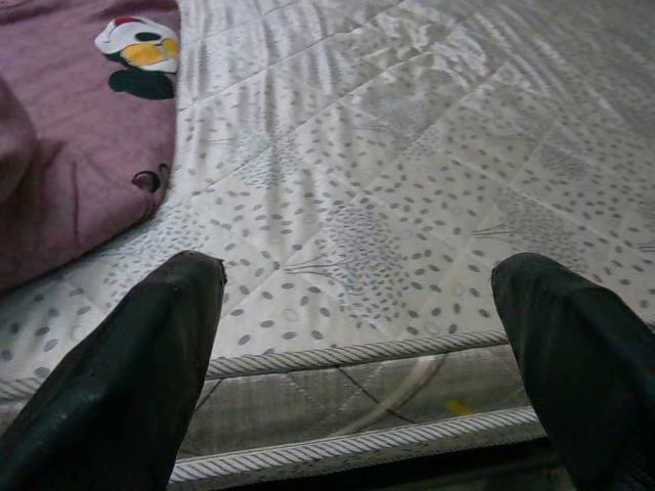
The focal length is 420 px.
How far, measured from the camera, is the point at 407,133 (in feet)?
1.38

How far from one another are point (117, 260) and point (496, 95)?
0.44m

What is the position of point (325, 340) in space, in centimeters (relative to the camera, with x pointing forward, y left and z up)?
(26.8, 0.2, -6.3)

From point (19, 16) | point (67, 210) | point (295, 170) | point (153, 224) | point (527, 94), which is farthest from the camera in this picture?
point (527, 94)

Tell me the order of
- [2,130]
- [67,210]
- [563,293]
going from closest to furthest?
[563,293] → [2,130] → [67,210]

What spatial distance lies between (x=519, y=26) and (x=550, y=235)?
437 millimetres

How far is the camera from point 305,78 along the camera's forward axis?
45.9 cm

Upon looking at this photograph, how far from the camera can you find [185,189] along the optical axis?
33.2cm

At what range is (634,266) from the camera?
346mm

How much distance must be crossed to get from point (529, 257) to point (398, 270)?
0.708 ft

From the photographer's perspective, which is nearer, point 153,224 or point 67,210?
point 67,210

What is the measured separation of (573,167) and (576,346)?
0.42 metres

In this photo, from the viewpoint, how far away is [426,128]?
428 mm

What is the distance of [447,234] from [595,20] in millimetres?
610

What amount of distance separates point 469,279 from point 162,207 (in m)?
0.24

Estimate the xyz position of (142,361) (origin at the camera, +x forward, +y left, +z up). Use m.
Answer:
(0.061, 0.027, -0.018)

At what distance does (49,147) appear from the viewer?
30.0 centimetres

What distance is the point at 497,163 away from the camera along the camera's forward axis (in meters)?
0.41

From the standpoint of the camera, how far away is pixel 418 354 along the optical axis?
0.895ft

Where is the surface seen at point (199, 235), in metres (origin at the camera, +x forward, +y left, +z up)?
(0.305, 0.095, 0.004)

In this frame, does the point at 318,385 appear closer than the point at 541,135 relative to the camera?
Yes

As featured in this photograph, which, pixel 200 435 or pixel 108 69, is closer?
pixel 200 435

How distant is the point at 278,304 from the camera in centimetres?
27.9
